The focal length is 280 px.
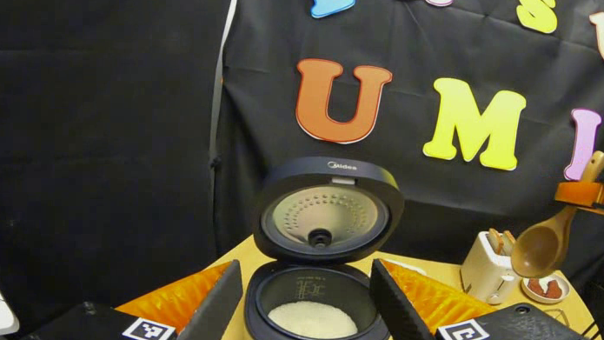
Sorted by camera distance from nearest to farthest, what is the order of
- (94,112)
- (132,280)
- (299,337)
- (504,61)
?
(299,337)
(94,112)
(504,61)
(132,280)

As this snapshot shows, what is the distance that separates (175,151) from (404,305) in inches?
35.98

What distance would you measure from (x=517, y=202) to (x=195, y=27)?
126.9 cm

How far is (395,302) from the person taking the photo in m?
0.109

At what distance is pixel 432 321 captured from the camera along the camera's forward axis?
83mm

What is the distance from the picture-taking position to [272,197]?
1.215ft

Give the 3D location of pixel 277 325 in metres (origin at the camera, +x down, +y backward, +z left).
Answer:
(0.242, -0.322, 0.036)

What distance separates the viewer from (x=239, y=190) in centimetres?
103.1

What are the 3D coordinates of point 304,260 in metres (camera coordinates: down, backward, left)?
(0.180, -0.462, -0.003)

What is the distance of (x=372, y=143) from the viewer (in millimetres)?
864

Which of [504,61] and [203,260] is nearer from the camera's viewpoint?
[504,61]

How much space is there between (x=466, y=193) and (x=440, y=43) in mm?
571

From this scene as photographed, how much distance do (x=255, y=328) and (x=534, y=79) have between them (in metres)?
1.071

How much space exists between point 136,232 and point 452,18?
135.0cm

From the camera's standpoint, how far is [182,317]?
90 millimetres

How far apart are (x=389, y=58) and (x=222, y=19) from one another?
61.8 cm

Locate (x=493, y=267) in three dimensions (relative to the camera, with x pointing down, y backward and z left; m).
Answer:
(0.260, -0.476, -0.418)

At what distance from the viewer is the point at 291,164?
1.157 ft

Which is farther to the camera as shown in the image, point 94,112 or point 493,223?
point 493,223

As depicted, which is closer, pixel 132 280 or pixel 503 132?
pixel 503 132

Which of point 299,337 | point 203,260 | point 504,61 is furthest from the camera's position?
point 203,260

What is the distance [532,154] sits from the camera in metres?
0.681

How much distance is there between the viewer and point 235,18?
871 millimetres
